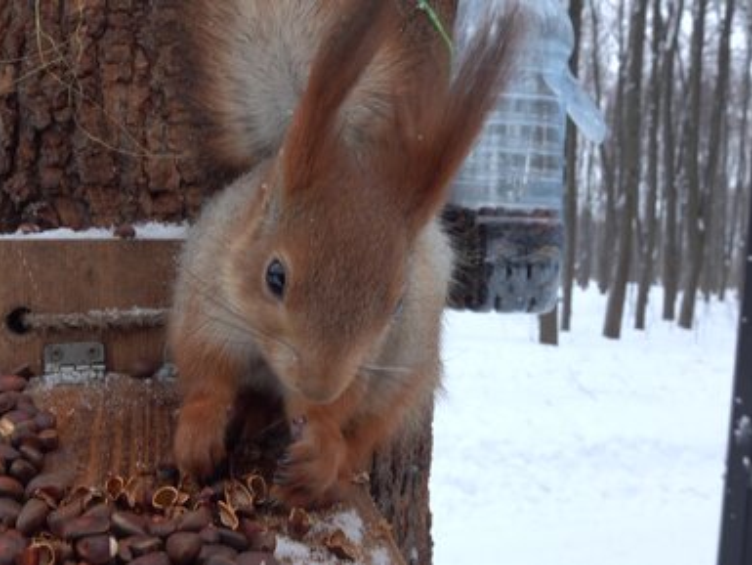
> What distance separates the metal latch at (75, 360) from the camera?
Roughly 67.4 centimeters.
